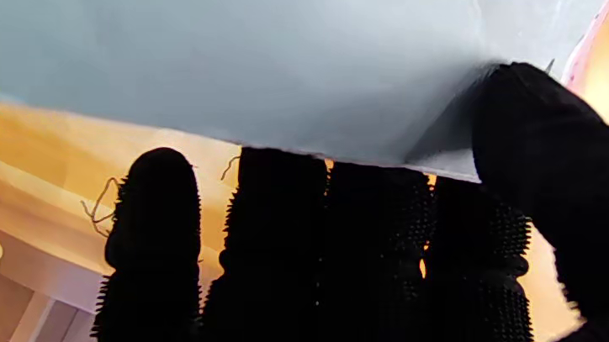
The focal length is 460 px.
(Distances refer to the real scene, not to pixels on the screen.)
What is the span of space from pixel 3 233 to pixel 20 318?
78 mm

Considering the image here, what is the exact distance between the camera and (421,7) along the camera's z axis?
3.47 inches

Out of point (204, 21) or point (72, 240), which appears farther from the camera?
point (72, 240)

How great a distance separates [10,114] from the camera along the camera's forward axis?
17.72 inches

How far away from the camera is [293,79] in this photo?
83 mm

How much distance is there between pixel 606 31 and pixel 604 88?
83 millimetres

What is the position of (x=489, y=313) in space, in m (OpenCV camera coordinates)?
(0.039, 0.030, 0.096)

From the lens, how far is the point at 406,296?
96 mm

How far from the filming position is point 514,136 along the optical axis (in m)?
0.076

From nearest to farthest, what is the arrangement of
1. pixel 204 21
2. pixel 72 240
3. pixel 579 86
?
pixel 204 21
pixel 72 240
pixel 579 86

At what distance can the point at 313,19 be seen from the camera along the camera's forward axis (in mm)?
80

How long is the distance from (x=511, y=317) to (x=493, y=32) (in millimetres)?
62

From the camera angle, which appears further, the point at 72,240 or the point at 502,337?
the point at 72,240

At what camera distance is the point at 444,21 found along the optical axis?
3.58 inches

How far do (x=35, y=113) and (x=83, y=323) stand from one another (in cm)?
20.1

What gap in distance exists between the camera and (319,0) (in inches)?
3.13

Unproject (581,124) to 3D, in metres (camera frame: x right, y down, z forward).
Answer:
(0.044, -0.007, 0.068)

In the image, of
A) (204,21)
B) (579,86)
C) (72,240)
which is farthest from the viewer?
(579,86)

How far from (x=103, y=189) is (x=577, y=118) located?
17.97 inches

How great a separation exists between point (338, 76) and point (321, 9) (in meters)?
0.012

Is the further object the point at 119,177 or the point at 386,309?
the point at 119,177

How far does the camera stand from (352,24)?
8.3 centimetres

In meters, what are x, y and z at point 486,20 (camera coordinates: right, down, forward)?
(0.040, -0.033, 0.096)
